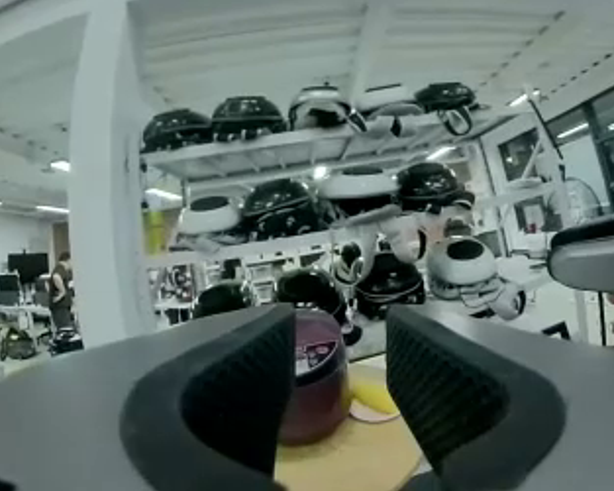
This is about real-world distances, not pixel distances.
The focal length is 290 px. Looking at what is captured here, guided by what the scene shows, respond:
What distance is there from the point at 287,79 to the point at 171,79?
3.440 ft

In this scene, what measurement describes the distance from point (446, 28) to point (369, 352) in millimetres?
2513

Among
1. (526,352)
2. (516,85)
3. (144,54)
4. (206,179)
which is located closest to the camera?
(526,352)

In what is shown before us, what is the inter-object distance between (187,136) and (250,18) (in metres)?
1.15

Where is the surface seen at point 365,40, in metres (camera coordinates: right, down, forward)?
(0.431, -1.536, 1.855)

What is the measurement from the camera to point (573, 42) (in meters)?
1.98

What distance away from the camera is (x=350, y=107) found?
1.20m

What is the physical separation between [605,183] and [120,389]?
5890mm

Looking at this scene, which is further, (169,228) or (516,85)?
(516,85)

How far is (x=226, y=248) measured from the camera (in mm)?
1173

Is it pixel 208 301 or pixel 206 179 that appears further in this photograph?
pixel 206 179

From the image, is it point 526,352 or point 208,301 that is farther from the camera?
point 208,301

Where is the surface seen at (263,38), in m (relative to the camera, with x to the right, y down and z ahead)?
(-0.361, -1.503, 1.843)

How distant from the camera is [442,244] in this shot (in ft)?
4.60

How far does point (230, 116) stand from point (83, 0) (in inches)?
43.77

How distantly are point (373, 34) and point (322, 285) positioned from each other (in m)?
1.80

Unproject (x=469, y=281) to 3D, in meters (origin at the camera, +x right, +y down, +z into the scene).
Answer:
(0.700, 0.187, 1.219)

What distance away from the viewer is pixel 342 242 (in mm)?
1182

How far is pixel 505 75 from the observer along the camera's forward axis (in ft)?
9.12

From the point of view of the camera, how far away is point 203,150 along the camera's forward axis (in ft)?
3.78

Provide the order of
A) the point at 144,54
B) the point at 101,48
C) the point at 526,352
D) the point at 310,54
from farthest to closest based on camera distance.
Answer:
the point at 310,54
the point at 144,54
the point at 101,48
the point at 526,352

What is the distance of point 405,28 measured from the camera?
6.137 ft

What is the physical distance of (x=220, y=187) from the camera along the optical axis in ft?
5.80
